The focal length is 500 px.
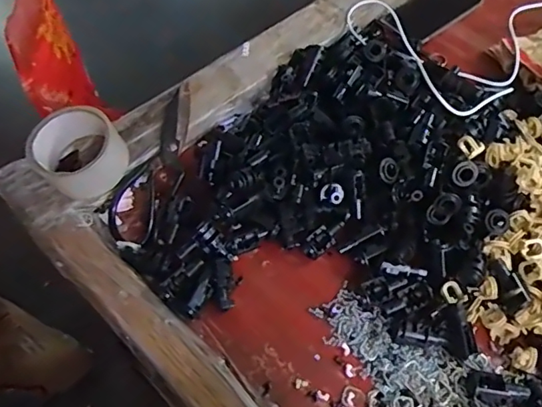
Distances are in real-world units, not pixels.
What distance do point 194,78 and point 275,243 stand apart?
241 mm

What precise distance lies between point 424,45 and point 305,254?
394 millimetres

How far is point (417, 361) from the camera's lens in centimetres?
48.5

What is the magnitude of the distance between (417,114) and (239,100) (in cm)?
21.9

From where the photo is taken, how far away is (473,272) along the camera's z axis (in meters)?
0.51

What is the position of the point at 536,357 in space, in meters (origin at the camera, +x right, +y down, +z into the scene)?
(0.254, 0.147, 0.474)

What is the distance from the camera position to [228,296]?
50.9 cm

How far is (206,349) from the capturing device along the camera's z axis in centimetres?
48.6

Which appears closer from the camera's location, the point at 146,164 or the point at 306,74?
the point at 146,164

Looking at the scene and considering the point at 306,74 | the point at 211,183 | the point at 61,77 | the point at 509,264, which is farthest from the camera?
the point at 61,77

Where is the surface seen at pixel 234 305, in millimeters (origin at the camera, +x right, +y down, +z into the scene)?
(-37, 103, 510)

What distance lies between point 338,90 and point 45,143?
0.34 m

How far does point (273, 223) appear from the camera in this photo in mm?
551

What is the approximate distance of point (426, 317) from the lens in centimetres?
49.8

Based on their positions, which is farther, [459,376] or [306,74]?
[306,74]

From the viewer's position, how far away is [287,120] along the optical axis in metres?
0.58

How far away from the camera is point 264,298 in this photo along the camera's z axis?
1.719 ft

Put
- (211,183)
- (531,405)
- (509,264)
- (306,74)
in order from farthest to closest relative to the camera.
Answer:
1. (306,74)
2. (211,183)
3. (509,264)
4. (531,405)

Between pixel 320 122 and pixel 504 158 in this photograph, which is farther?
pixel 320 122

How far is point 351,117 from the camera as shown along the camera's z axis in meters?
0.57

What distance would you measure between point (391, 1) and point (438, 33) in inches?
3.53

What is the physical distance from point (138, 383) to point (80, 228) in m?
0.61

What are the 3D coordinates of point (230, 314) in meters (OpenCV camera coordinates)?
(-0.040, 0.111, 0.507)
